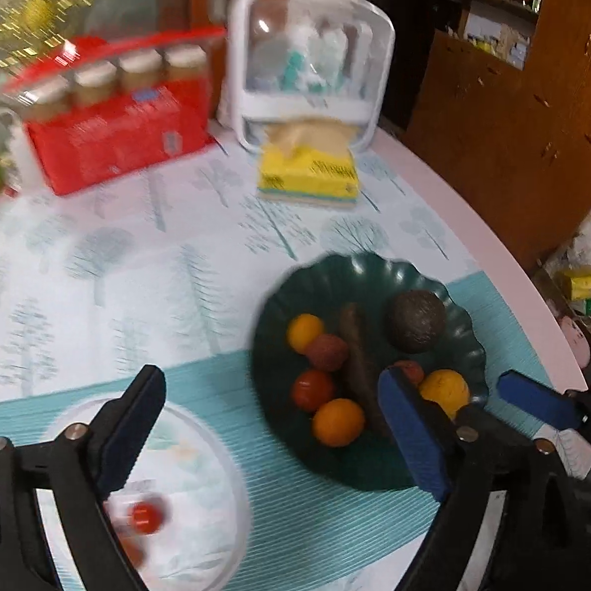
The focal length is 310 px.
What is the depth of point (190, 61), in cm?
33.8
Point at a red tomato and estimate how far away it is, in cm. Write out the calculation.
Pixel: (313, 390)
Edges: (294, 402), (330, 376)
Span in the image = sqrt((330 - 294)^2 + (402 - 376)^2) = 44 px
Physical span: about 3.5 cm
Depth = focal length * physical span / span in the image = 310 * 3.5 / 44 = 24.7 cm
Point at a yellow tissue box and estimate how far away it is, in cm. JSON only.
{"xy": [315, 174], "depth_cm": 37.1}
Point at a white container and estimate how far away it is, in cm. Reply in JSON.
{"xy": [321, 80], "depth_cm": 40.7}
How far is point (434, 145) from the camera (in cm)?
167.8
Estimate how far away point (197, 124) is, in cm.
43.0
